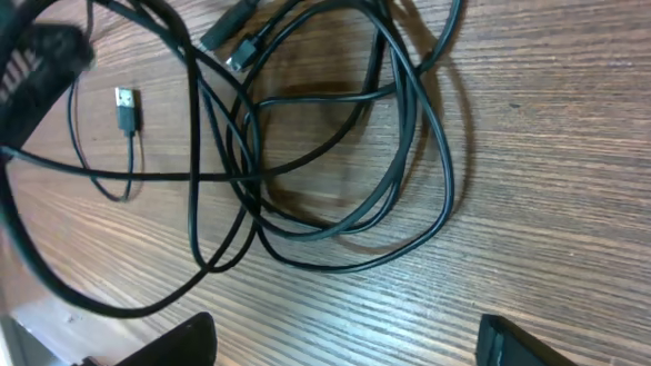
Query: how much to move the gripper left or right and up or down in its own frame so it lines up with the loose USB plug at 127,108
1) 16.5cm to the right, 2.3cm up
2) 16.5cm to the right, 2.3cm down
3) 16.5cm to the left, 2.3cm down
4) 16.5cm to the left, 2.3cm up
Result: 4
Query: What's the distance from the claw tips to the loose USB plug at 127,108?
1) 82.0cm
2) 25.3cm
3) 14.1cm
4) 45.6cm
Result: 2
